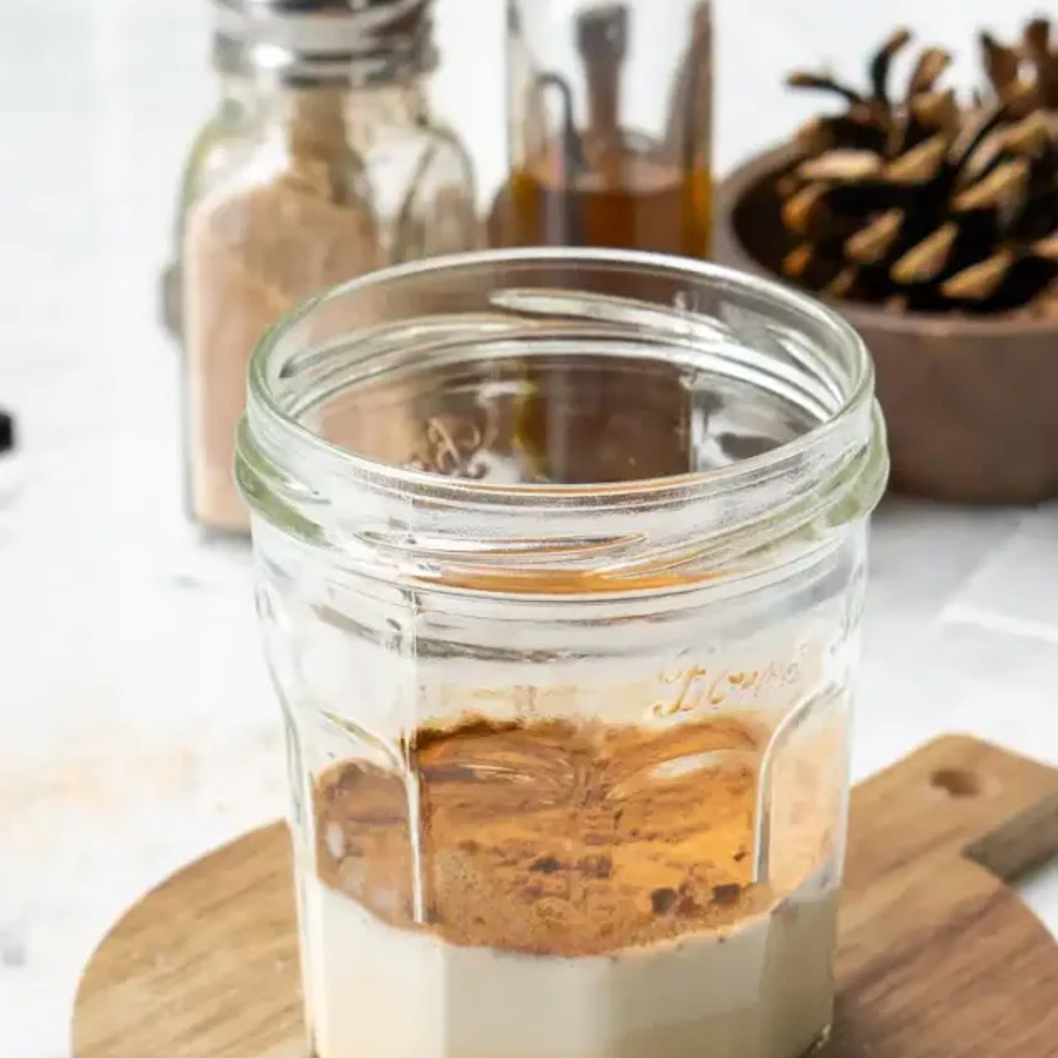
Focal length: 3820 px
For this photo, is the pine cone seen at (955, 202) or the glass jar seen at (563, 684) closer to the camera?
The glass jar
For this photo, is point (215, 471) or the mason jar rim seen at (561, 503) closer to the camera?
The mason jar rim seen at (561, 503)
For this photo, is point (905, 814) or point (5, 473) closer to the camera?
Point (905, 814)
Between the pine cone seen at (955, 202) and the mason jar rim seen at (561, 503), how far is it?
Approx. 23.5 cm
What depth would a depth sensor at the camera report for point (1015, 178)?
Approx. 66.7 cm
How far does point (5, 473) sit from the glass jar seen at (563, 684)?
Approx. 25.4 cm
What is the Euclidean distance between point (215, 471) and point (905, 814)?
Approx. 16.6 cm
